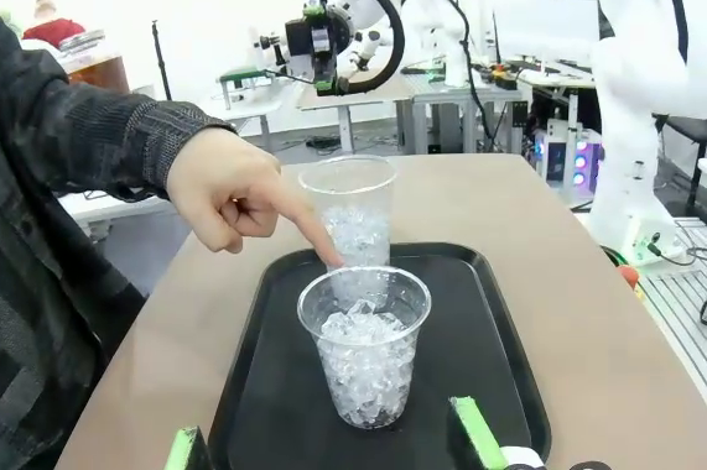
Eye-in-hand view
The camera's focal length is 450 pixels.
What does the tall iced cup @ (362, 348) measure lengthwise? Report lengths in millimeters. I'd put the tall iced cup @ (362, 348) at 115 mm.
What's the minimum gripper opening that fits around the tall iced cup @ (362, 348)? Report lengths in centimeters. About 7.5 cm across.
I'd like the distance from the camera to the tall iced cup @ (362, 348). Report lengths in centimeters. The camera is 28.4 cm from the tall iced cup @ (362, 348).
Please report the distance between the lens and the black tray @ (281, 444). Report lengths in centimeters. It's 34.3 cm away.
